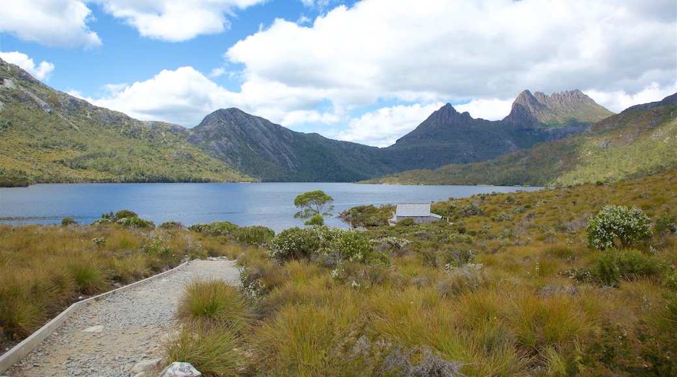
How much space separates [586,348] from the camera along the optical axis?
114 inches

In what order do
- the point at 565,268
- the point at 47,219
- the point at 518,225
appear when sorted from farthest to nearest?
the point at 47,219, the point at 518,225, the point at 565,268

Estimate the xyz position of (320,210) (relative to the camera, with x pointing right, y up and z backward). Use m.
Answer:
(-3.95, -4.95, -69.00)

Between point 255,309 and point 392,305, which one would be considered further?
point 255,309

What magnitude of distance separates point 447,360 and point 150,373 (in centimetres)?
379

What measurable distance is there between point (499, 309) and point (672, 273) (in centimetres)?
318

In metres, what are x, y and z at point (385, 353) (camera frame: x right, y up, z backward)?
(0.45, -1.61, -3.05)

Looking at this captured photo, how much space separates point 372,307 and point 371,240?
452 inches

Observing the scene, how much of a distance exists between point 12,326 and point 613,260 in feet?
37.4

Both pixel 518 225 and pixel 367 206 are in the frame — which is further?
pixel 367 206

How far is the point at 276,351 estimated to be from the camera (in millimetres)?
3816

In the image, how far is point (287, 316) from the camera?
435 cm

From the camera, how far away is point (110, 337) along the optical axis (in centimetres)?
552

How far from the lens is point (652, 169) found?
4600cm

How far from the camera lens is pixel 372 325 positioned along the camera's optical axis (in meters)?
4.23

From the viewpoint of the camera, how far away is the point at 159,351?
4746 mm

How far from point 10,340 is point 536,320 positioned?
7564 mm

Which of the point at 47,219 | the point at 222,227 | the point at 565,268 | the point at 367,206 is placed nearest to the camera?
the point at 565,268

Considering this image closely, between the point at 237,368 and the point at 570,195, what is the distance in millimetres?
36090

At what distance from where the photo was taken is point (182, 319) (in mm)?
5754

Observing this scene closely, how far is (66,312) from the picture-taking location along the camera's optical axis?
595cm

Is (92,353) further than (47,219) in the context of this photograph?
No

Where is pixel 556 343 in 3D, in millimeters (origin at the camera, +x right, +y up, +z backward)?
(2473, -1758, -3543)
